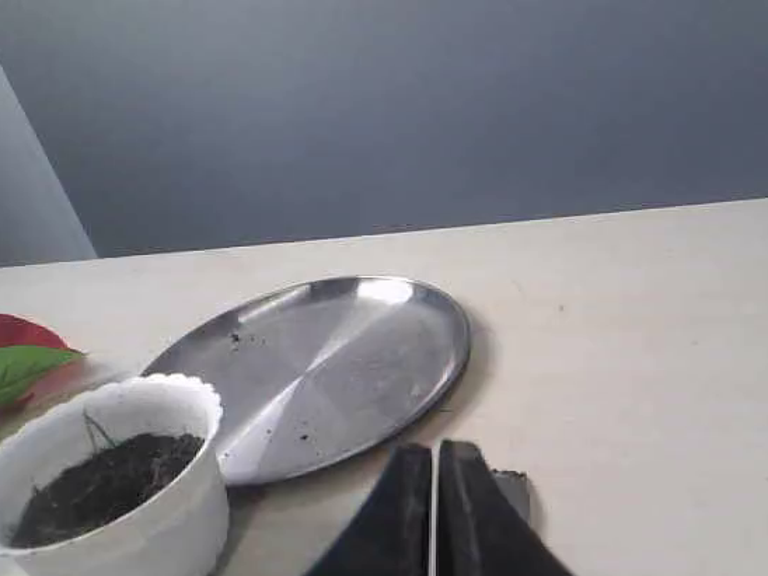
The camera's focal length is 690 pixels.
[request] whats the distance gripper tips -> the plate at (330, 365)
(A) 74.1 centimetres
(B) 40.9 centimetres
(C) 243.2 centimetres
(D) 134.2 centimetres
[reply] (B) 40.9 centimetres
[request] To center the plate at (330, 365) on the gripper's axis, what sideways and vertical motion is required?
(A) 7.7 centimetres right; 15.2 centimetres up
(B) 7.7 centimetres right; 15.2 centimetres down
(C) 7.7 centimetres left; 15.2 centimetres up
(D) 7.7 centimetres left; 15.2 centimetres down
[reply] (D) 7.7 centimetres left; 15.2 centimetres down
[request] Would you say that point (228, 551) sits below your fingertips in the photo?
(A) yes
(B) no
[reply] (A) yes
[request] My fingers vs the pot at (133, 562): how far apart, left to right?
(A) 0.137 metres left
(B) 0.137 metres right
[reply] (A) 0.137 metres left
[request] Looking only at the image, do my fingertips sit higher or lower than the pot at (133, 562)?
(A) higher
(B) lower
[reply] (A) higher
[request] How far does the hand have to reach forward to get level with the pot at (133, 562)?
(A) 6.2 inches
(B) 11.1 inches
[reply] (A) 6.2 inches
